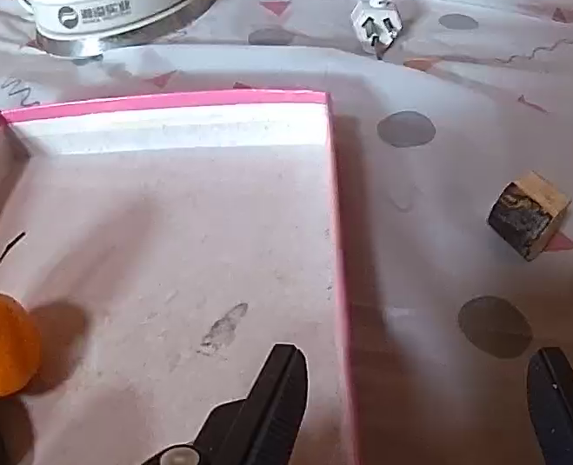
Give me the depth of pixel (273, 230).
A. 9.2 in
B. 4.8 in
A
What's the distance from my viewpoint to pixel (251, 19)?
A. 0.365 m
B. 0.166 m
A
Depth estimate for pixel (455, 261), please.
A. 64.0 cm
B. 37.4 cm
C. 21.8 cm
C
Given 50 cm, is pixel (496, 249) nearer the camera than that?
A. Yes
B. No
A
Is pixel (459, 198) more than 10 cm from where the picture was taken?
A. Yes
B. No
A
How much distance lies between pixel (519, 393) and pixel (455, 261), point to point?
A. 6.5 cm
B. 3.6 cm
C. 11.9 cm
A
